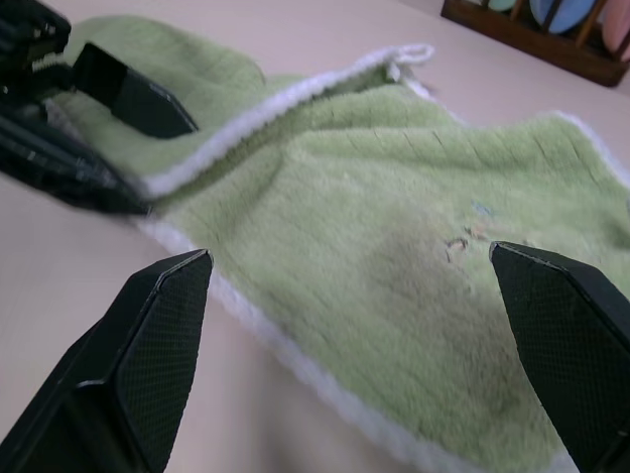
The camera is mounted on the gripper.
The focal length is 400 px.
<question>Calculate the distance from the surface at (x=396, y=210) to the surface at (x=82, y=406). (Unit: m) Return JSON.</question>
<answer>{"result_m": 0.160}</answer>
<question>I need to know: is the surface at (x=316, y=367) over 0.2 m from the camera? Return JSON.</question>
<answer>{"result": false}</answer>
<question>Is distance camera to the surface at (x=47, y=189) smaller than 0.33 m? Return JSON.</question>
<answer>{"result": true}</answer>
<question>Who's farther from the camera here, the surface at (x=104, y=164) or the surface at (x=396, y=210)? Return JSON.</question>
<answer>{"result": "surface at (x=396, y=210)"}</answer>
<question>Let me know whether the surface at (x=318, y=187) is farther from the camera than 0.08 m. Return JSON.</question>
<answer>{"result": true}</answer>
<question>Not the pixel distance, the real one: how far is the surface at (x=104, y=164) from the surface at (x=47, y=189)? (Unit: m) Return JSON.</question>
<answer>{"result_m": 0.022}</answer>
